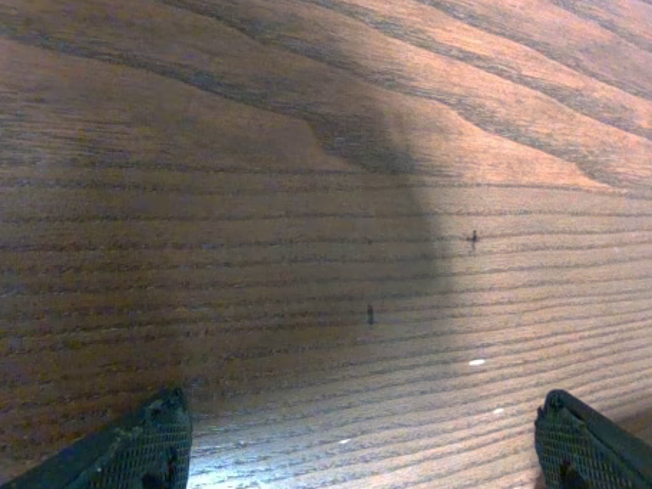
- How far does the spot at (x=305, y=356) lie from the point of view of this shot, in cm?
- Depth: 11.1 centimeters.
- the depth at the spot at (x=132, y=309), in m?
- Maybe 0.097 meters.
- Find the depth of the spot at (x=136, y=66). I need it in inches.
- 3.8 inches, roughly.
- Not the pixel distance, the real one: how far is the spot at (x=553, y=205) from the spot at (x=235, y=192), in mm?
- 100 millimeters
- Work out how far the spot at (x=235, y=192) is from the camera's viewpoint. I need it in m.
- Estimated at 0.104 meters.
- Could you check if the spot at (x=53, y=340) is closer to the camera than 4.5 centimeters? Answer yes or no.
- No
